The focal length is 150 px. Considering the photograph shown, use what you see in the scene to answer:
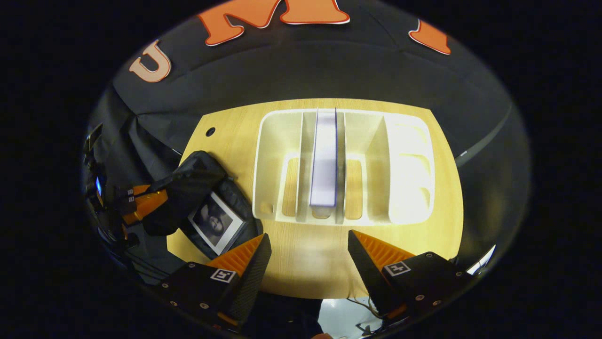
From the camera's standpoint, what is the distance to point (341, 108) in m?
0.487

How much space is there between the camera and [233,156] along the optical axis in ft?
1.610

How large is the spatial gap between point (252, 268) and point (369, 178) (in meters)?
0.362

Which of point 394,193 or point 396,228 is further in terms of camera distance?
point 396,228

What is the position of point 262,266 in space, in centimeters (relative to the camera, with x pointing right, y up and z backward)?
(-3.4, -8.9, -10.3)

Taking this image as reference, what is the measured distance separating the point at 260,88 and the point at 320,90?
21.1cm

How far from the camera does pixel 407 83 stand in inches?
12.31

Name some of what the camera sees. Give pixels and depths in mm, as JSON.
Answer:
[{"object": "cream bookshelf", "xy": [404, 165], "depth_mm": 242}, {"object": "schoolbag", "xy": [197, 184], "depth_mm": 316}, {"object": "table", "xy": [305, 263], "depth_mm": 334}]

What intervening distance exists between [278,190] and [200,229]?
29.5 cm

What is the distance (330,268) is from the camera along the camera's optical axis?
12.49 inches

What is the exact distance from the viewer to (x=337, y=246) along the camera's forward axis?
338 mm

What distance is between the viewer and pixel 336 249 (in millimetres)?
335

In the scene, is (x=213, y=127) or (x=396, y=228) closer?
(x=396, y=228)

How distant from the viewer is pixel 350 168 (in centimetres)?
40.4

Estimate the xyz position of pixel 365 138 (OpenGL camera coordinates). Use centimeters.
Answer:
(15.2, 9.5, -33.6)

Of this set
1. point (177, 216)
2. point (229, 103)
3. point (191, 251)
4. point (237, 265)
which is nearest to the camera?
point (237, 265)

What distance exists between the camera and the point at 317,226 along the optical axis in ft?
1.200

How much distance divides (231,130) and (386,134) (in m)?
0.543
